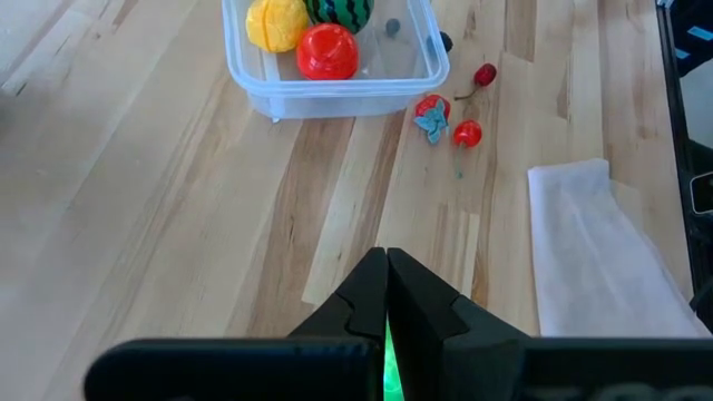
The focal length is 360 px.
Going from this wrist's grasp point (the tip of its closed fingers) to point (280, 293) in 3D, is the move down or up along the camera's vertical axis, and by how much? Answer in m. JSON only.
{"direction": "down", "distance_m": 0.046}

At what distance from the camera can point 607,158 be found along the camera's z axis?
1.248ft

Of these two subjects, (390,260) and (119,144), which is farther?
(119,144)

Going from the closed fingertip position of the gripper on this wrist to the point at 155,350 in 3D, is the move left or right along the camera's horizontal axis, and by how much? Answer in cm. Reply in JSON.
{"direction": "left", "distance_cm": 2.9}

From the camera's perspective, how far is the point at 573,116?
1.284ft

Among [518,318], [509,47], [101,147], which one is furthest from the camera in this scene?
[509,47]

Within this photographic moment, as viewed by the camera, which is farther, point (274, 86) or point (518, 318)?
point (518, 318)

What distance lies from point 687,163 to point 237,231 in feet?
1.58

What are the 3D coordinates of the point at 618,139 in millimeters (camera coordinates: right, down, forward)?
(287, -70, 395)

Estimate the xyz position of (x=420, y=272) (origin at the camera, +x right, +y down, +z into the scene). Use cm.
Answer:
(1.5, 1.6, 8.6)

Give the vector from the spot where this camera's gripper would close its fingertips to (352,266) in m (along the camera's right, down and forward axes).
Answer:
(-0.015, 0.030, 0.169)

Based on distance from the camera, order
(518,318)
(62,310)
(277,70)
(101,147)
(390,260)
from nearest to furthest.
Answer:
(390,260)
(62,310)
(101,147)
(518,318)
(277,70)

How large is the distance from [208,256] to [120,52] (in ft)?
0.63

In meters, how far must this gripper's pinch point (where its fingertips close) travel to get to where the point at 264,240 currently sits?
0.18

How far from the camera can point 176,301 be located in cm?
24.3

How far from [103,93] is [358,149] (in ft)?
0.69

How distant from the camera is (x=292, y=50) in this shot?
1.097 feet

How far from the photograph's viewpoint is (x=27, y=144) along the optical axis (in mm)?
257

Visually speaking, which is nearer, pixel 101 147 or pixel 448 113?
pixel 101 147

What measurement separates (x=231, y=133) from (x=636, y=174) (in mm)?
412

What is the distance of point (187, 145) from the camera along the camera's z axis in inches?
11.15

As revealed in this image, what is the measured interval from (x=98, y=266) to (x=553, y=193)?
379 millimetres

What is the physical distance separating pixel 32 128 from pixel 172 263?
0.15 meters

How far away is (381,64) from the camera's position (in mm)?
357

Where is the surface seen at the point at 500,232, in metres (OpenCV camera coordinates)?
(0.125, 0.026, 0.319)

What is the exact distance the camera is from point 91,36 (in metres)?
0.30

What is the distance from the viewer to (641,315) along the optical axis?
1.023 ft
